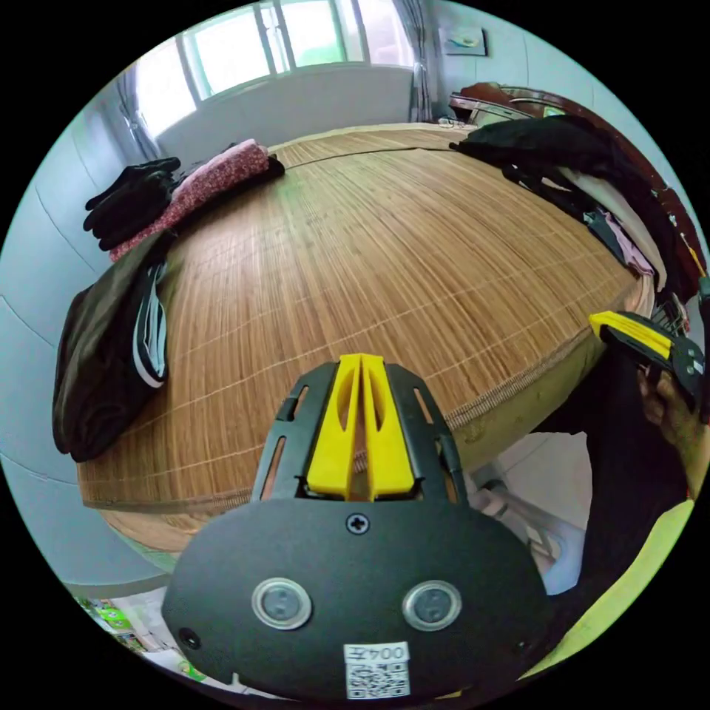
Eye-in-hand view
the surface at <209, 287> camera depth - 26cm
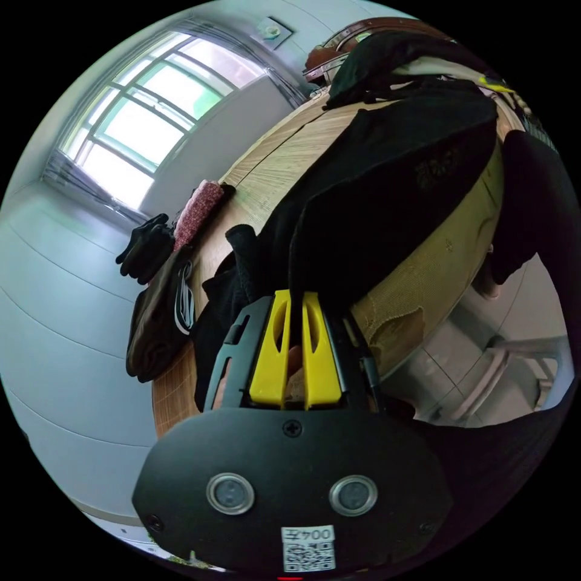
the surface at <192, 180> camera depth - 163cm
